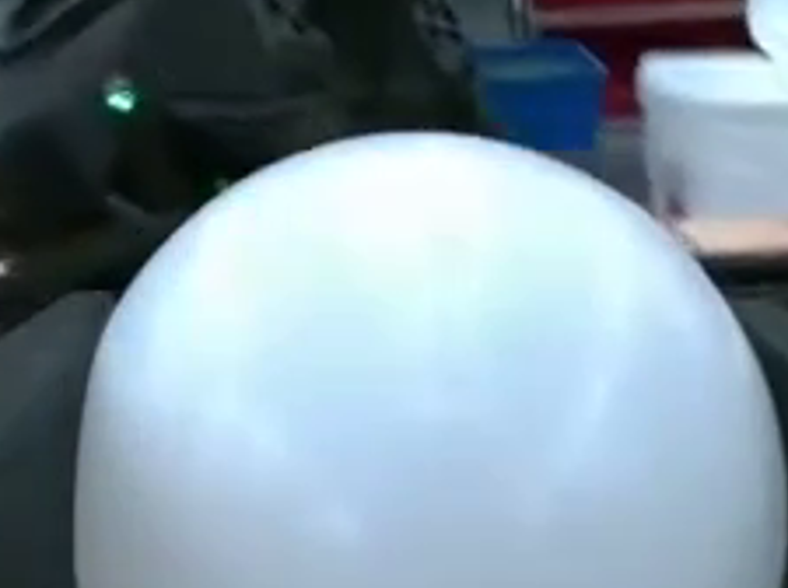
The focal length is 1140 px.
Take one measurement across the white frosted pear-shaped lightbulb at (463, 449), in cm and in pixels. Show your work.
Real size ~ 5.4 cm
Opposite edges: (82, 449), (779, 449)
Apparent size = 779 - 82 = 697 px
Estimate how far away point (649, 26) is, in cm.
291.6
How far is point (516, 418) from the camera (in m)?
0.082
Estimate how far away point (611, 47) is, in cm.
296.2
